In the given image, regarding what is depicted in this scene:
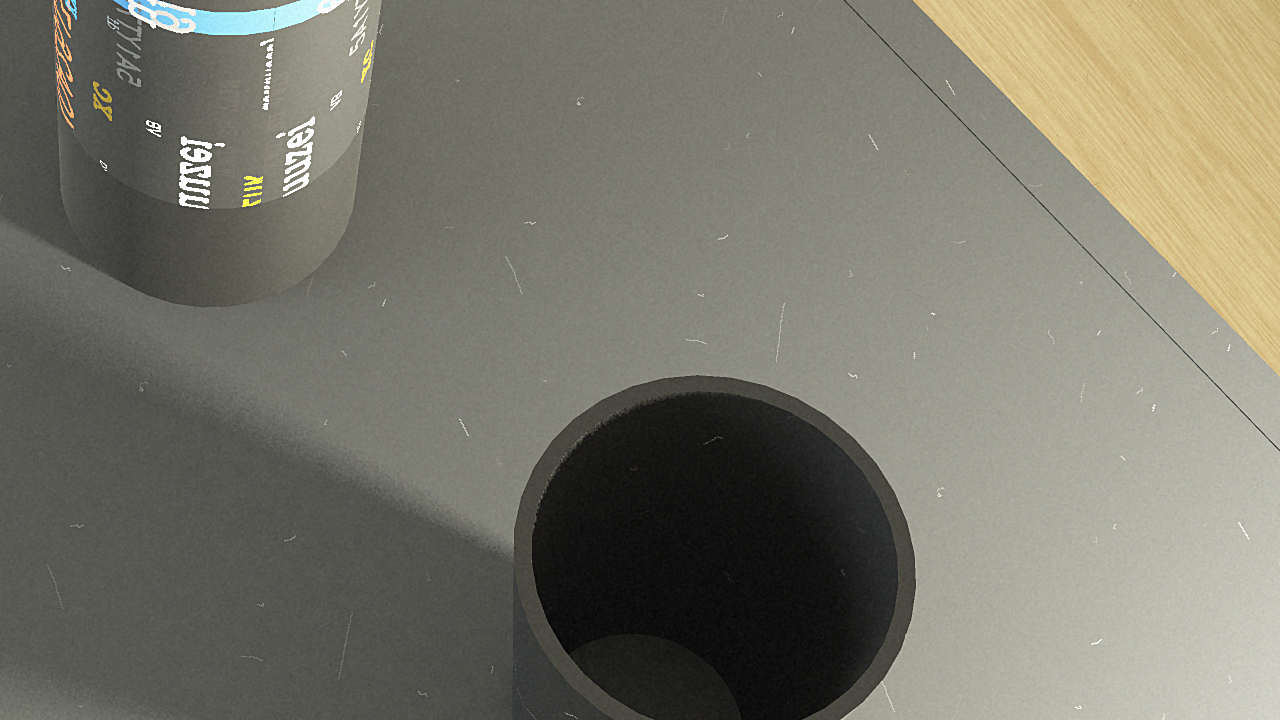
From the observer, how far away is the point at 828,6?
0.648 metres

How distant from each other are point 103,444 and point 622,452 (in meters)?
0.121

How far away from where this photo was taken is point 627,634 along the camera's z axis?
0.569 meters

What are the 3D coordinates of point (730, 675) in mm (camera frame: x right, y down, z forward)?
(17, 60, 564)

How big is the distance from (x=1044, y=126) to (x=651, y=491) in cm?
143.8

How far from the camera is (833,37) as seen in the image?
0.644 metres

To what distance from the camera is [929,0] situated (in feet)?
6.428

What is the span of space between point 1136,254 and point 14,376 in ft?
0.774

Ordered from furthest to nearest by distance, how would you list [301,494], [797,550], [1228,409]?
[1228,409], [301,494], [797,550]

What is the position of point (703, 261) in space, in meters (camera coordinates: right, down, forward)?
(0.013, -0.020, 0.614)

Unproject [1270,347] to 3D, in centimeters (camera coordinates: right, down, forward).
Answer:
(40.1, -0.8, 187.7)

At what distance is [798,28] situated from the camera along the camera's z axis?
2.113ft

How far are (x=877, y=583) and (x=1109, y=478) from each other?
0.399ft

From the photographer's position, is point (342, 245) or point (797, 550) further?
point (342, 245)

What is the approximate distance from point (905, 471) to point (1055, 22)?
1408mm

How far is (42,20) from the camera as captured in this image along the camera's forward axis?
2.020 ft

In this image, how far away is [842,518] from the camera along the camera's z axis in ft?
1.664

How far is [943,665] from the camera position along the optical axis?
22.85 inches

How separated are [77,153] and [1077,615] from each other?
0.216m

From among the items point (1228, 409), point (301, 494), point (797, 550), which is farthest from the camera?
point (1228, 409)

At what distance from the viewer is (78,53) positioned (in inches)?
20.86

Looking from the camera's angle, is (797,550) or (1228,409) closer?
(797,550)
